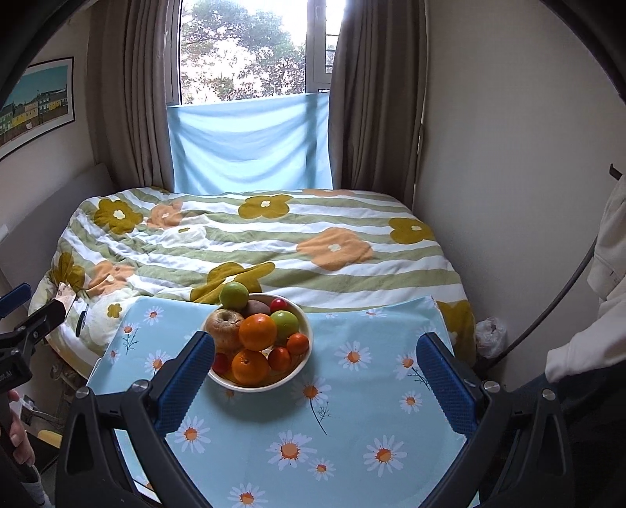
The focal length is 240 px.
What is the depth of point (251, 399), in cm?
32.4
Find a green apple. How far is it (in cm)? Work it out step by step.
Position in the image: (233, 295)
Edges: (220, 292), (248, 299)
Apparent span = sqrt((248 - 220)**2 + (299 - 292)**2) = 29 px
Physical span ~ 5.1 cm
Distance from the camera = focal length * physical span / apparent span = 240 * 5.1 / 29 = 42.2 cm
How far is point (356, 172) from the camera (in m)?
1.412
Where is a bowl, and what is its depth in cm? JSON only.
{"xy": [264, 297], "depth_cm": 45.0}
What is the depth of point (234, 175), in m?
1.497
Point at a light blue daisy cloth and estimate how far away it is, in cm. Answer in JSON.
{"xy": [359, 431], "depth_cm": 28.7}
